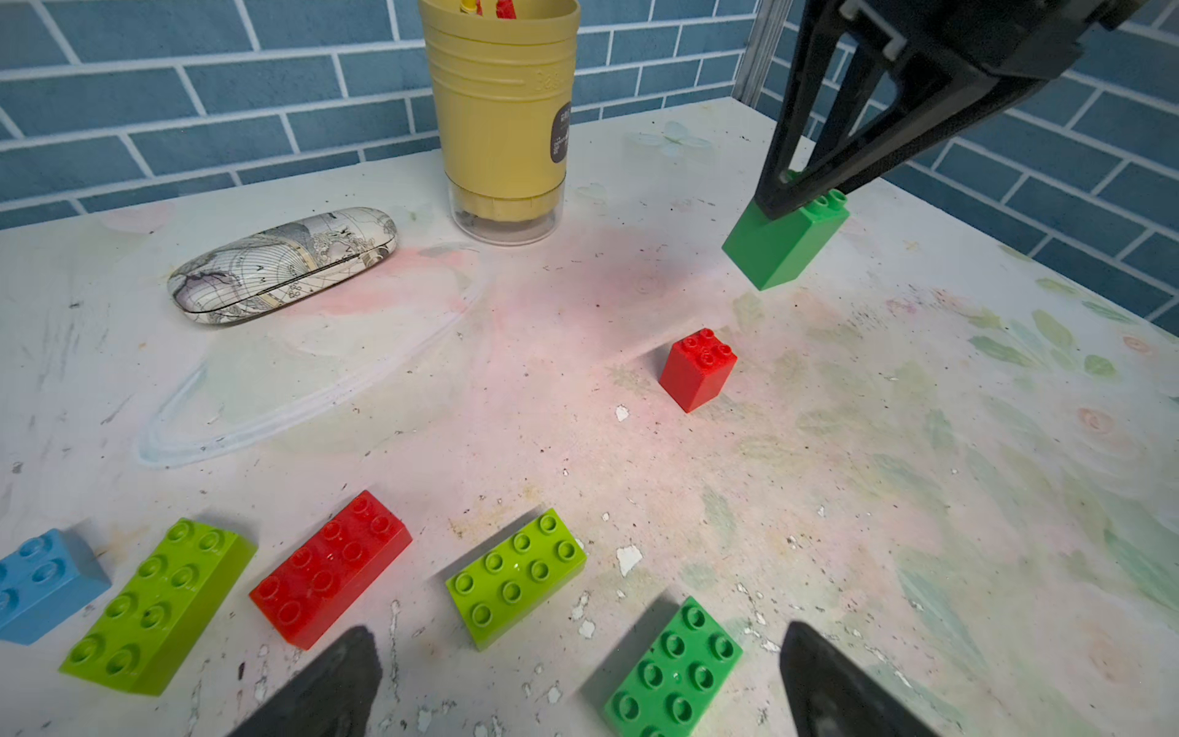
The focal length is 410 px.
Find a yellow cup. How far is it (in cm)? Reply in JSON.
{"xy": [501, 65], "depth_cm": 28.0}
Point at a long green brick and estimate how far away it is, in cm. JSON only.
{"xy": [132, 651], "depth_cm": 17.2}
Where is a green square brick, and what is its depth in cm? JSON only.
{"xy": [771, 249], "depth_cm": 19.7}
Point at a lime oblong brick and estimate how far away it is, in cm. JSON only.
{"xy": [501, 587], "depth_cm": 20.0}
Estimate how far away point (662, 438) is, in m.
0.278
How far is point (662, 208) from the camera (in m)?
0.449
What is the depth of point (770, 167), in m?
0.176
